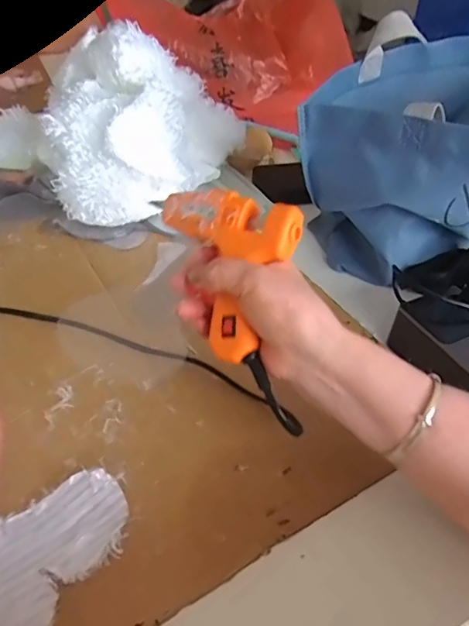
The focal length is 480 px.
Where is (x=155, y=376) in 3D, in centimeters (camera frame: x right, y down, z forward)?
(-6.6, 5.3, 40.6)

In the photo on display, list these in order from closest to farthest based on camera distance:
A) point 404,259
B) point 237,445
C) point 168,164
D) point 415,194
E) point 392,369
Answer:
point 392,369 → point 237,445 → point 415,194 → point 404,259 → point 168,164

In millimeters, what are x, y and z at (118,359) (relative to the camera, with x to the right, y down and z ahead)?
(-100, 40, 417)

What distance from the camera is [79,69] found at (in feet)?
2.143

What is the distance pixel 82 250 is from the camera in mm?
541

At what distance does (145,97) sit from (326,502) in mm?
460

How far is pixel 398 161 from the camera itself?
0.410 metres

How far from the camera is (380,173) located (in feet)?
1.382

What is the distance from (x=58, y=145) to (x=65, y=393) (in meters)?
0.309

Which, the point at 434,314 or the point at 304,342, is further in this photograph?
the point at 434,314

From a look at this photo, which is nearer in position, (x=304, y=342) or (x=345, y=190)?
(x=304, y=342)

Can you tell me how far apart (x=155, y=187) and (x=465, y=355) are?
36.2 cm

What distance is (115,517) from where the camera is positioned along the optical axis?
313 mm

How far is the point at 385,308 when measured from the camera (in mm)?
555

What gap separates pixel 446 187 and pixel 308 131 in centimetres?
12.8

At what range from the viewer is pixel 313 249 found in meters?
0.577

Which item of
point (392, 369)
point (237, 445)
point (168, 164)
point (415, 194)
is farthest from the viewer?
point (168, 164)

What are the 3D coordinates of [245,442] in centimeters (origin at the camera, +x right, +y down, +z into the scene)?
(0.8, 9.8, 36.6)

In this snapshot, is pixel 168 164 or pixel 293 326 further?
pixel 168 164

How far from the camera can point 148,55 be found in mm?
595

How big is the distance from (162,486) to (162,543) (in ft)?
0.127

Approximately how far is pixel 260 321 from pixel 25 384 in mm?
208

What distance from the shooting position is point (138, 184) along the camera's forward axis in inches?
21.38
